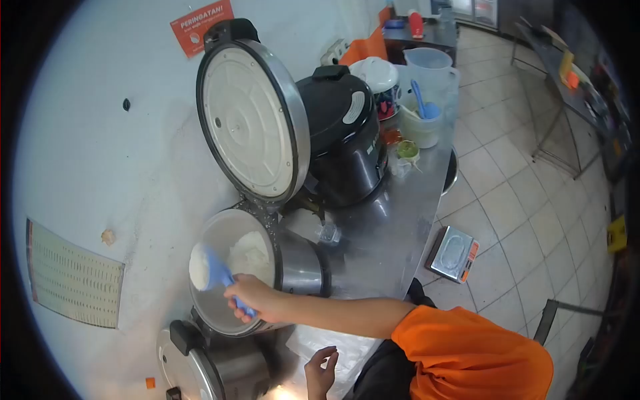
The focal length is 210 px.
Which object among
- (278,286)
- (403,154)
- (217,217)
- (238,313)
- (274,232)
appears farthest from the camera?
(403,154)

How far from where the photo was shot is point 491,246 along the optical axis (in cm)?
109.5

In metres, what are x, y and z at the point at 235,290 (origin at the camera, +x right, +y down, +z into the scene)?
(-0.147, 0.142, 0.281)

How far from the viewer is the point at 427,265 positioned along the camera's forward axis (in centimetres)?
120.0

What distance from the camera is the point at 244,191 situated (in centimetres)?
50.6

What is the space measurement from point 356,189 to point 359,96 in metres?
0.339

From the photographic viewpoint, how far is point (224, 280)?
34.3 centimetres

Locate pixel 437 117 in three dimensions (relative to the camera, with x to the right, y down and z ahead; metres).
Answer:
(0.428, -0.325, 0.669)

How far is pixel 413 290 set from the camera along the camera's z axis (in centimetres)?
124.2

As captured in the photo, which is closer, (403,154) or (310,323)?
(310,323)

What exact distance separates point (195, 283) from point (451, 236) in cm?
141.6

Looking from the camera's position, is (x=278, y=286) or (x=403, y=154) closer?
(x=278, y=286)

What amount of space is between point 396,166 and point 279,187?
472 mm

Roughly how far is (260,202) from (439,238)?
1.218 m

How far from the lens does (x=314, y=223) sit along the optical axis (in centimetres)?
96.7

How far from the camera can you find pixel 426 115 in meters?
0.663

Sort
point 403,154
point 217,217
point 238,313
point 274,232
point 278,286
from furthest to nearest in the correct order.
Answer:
point 403,154 → point 217,217 → point 274,232 → point 278,286 → point 238,313

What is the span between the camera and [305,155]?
31.5 centimetres

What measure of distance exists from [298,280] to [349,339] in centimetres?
31.2

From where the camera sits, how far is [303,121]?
0.926ft

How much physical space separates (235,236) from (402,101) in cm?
86.1

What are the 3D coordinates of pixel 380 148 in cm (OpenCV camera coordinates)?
(17.8, -17.3, 65.2)

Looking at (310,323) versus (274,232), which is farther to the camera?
(274,232)
